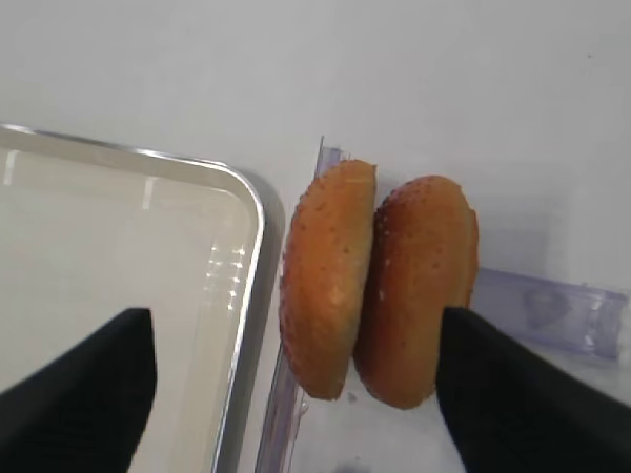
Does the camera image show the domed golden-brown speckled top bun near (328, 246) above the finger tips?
Yes
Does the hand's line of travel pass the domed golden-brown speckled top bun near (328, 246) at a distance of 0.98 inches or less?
Yes
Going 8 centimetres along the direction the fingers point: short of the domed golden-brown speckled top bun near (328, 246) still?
No
